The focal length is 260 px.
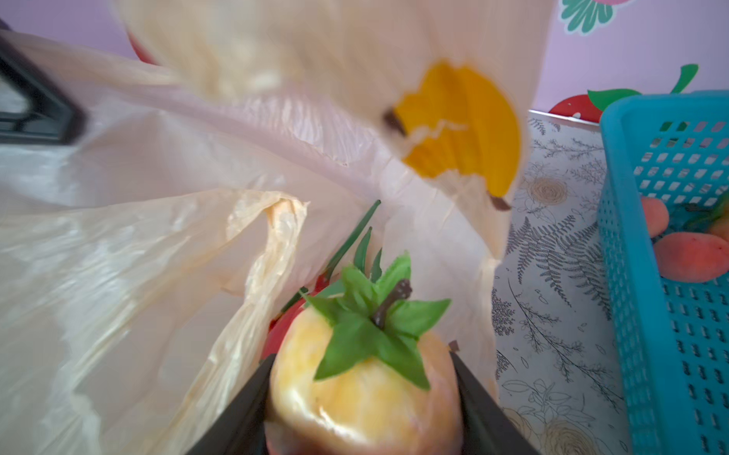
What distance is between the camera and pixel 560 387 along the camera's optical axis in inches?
8.66

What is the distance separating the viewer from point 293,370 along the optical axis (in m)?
0.067

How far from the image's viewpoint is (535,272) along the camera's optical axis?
0.269 meters

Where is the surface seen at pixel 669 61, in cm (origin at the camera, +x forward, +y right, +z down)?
(28.5, 33.8, -17.2)

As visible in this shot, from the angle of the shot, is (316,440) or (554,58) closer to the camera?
(316,440)

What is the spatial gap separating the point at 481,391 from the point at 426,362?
0.015 meters

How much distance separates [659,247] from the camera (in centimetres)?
23.0

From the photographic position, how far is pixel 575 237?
278mm

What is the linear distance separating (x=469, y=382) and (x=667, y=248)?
0.281m

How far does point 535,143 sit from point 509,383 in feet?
0.935

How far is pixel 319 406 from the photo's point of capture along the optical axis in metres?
0.062

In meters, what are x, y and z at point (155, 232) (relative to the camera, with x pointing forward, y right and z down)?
(0.095, -0.077, 0.002)

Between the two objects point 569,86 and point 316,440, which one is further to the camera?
point 569,86

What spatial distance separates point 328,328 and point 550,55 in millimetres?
450

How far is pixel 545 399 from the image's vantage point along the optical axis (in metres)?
0.218

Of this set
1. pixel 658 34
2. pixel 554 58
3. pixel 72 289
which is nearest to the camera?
pixel 72 289

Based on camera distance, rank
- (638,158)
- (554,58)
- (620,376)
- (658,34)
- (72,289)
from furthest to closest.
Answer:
(554,58) > (658,34) > (638,158) > (620,376) > (72,289)

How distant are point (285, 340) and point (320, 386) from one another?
0.054ft

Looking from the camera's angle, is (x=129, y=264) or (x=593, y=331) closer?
(x=129, y=264)

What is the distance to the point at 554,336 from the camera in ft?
0.781

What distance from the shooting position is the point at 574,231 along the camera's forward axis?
0.281 m

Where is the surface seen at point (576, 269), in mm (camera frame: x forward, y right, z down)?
(262, 212, 39)

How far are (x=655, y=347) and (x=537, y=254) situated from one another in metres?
0.145
